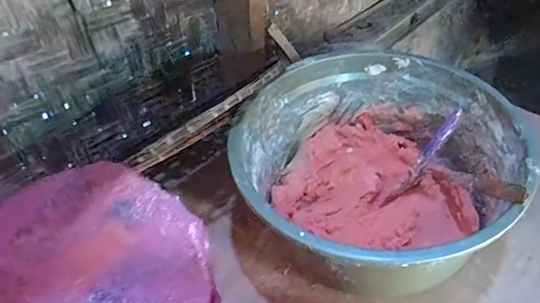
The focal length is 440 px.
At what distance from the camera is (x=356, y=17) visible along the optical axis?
54.37 inches

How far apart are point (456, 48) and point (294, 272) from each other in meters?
1.528

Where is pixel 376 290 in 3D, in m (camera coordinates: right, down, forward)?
(0.152, 0.198, 0.597)

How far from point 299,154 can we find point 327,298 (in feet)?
0.862

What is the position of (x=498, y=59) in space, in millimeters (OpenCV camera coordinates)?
(966, -391, 1760)

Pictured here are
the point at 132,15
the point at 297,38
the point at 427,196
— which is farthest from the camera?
the point at 297,38

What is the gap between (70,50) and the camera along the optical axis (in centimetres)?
79.4

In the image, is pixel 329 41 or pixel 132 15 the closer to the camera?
pixel 132 15

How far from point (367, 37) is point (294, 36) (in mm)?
306

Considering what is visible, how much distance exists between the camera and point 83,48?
0.806 metres

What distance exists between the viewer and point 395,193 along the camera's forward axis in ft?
2.099

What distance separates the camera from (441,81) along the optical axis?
71.8cm

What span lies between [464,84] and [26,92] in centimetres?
68.5

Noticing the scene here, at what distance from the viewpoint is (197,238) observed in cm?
59.0

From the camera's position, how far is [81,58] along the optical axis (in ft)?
2.659

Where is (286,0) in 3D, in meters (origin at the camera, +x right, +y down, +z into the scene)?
(0.050, -0.361, 1.113)

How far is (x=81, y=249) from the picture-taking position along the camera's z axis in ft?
1.854

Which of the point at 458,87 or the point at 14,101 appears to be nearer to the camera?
the point at 458,87

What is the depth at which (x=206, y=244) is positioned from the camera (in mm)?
591

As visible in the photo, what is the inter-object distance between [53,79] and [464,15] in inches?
60.44

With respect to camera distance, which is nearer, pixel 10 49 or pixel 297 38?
pixel 10 49

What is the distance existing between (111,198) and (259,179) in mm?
199

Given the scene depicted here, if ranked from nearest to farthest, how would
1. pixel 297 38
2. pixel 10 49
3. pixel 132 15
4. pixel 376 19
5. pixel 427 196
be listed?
pixel 427 196, pixel 10 49, pixel 132 15, pixel 297 38, pixel 376 19
